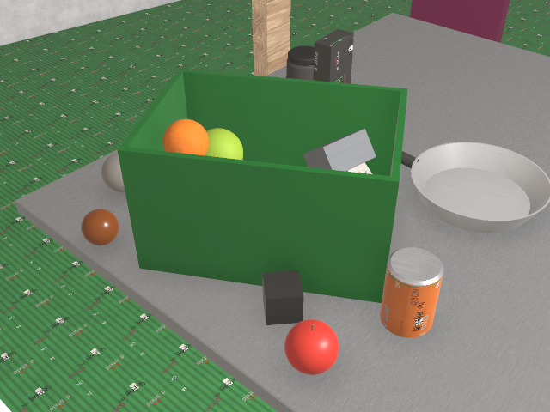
Query: what depth is the cube at (283, 297) at
In millimetres, please.
Result: 866
Query: What's the distance between the pan at (479, 185) and the ball at (100, 227)? In millimetres, please.
Result: 674
Query: Roughly how much farther back than the can at (411, 292) is the pan at (479, 185)? In millimetres, please.
Result: 337
